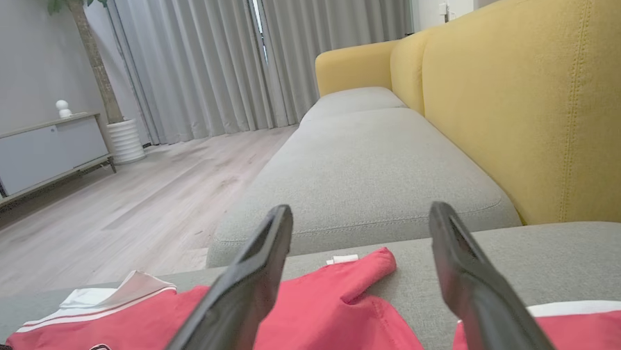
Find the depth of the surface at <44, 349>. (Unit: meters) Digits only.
0.31
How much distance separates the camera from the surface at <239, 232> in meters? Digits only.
0.62
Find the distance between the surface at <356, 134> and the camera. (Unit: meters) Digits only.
1.06
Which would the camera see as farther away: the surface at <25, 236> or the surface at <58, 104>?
surface at <58, 104>
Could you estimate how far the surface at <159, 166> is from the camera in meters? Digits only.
2.90
